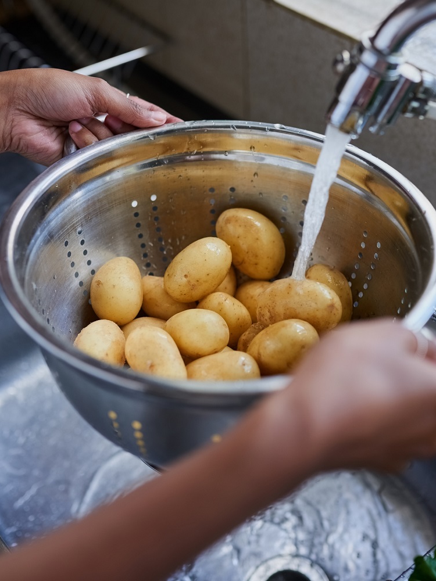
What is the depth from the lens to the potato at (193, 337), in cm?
66.8
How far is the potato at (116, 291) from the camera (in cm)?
70.1
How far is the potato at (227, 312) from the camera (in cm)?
72.7
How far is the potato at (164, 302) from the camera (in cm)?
75.2
